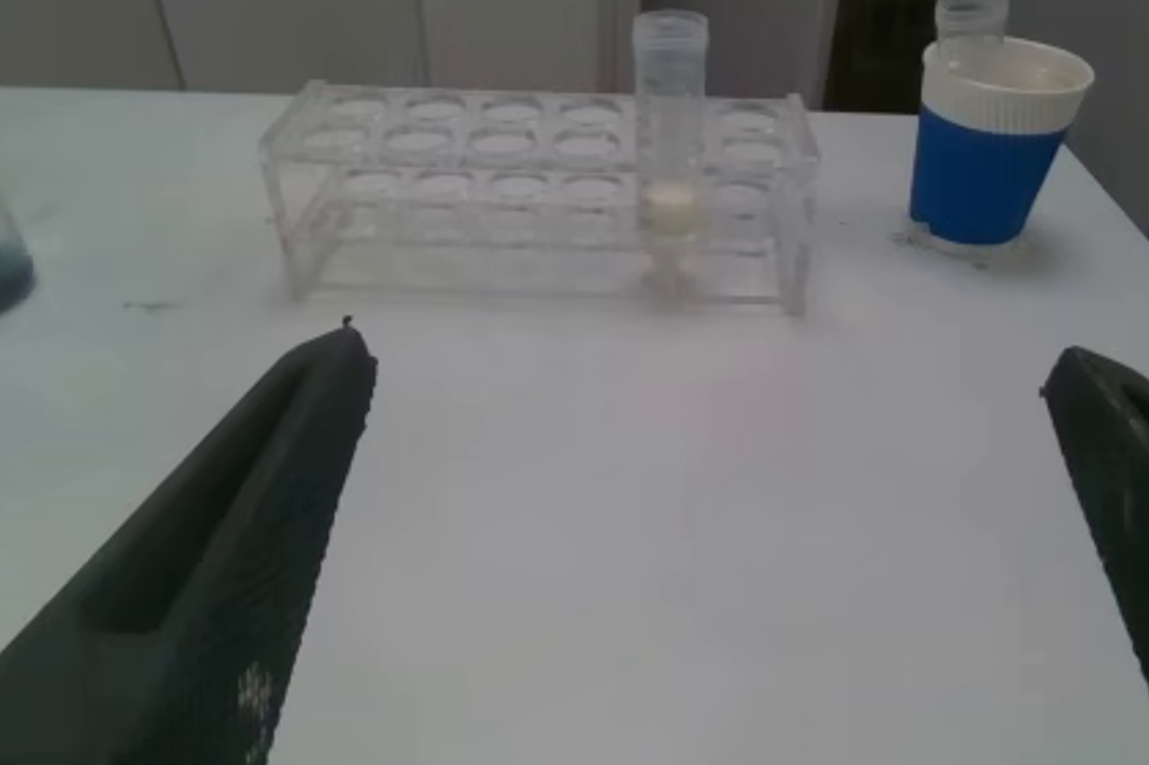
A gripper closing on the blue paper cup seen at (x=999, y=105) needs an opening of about 2.4 inches.
